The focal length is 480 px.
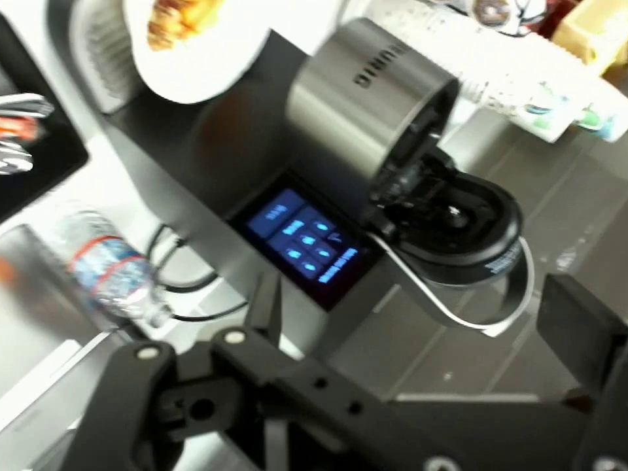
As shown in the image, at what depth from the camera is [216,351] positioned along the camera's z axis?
11.1 cm

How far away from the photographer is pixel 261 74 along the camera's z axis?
48.4cm

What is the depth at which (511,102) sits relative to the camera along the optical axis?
2.192ft

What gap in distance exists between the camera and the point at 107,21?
1.308ft

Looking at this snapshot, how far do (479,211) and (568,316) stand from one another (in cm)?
29.1

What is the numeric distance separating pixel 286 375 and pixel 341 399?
0.040 ft

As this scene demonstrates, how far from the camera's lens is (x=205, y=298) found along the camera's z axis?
0.624 metres

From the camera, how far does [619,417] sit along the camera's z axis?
0.265ft

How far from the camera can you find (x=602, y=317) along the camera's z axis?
0.126 meters

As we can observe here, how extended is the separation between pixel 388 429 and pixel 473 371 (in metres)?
0.749

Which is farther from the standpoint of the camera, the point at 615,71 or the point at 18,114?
the point at 615,71

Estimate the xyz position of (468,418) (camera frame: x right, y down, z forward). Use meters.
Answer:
(0.029, 0.035, 0.090)

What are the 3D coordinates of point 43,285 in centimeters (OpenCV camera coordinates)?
(-28.2, 5.2, 50.4)

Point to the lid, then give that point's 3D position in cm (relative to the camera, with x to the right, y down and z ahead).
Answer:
[460, 225], at (12.6, -0.9, 41.2)

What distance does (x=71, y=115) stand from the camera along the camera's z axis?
1.444 ft

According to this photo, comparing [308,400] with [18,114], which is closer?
[308,400]

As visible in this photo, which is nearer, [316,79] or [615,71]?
[316,79]

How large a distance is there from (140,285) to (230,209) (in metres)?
0.153
